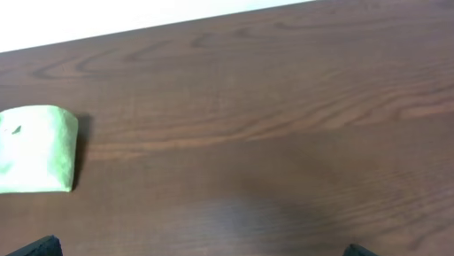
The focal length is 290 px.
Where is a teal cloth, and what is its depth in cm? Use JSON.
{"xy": [28, 166], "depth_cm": 39.1}
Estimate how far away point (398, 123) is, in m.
0.399
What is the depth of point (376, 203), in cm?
33.9
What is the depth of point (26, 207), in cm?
39.9
